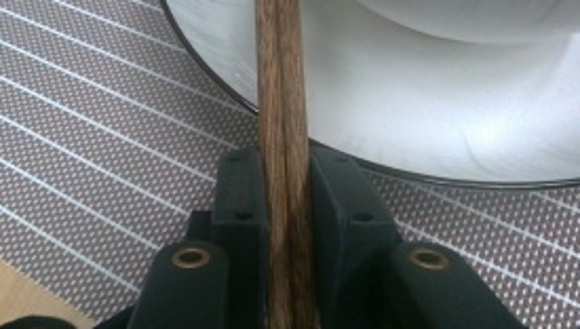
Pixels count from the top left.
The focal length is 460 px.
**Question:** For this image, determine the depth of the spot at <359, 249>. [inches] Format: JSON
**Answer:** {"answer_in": 3.1}

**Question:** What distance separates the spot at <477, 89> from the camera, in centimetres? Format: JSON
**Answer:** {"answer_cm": 14.1}

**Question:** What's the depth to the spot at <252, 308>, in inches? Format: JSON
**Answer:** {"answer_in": 3.1}

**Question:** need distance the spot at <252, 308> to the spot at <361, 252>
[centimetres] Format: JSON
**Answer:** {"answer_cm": 2.1}

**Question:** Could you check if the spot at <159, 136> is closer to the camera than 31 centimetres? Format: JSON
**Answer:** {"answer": true}

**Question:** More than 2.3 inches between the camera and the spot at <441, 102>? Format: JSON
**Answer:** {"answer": true}

